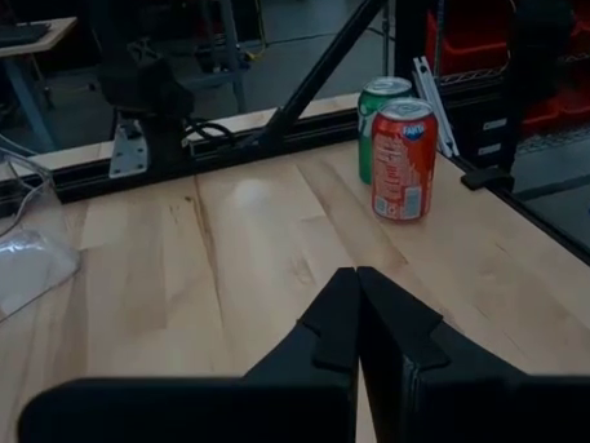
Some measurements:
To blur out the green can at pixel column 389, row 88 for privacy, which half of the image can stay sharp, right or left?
Left.
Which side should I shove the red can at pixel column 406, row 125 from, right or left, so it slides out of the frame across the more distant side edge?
Right.
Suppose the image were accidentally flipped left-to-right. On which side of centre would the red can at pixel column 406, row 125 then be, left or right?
Left.
